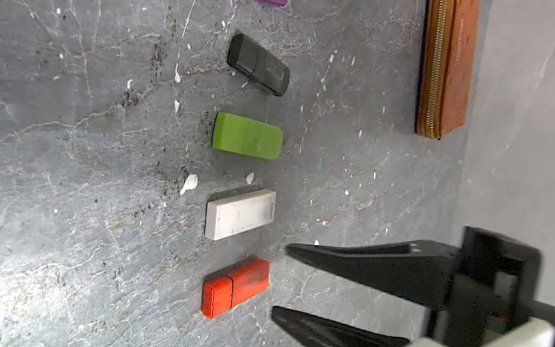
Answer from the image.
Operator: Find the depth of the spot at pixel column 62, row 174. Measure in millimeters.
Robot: ~150 mm.
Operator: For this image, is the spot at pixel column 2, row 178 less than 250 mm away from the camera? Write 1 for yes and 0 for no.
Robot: 1
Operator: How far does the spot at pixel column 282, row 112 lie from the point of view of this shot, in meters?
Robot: ~0.276 m.
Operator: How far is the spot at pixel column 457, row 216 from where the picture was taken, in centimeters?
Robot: ~82.3 cm.
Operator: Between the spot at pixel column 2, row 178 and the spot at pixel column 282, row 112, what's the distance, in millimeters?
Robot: ~177 mm.
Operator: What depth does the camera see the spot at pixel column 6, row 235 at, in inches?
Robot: ~5.3 in.
